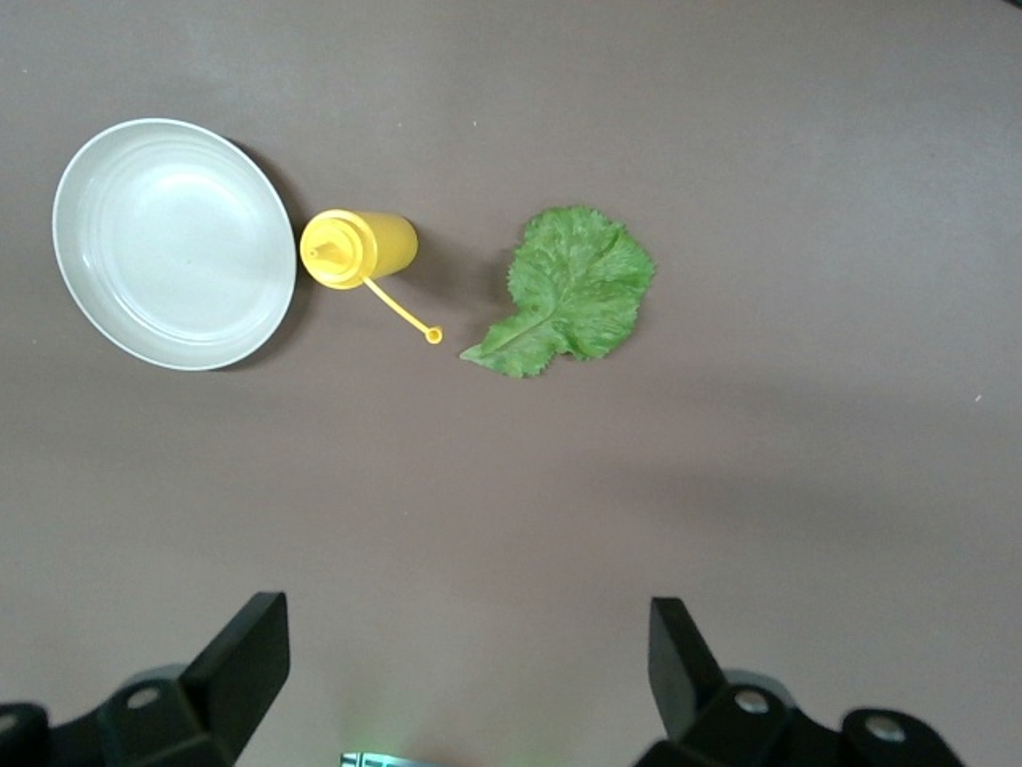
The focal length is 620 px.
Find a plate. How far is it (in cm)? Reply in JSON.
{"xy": [171, 230], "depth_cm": 50.8}
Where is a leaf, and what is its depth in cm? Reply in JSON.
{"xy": [580, 272], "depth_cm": 49.9}
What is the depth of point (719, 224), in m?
0.494
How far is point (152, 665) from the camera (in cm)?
63.9
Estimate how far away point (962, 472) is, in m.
0.542
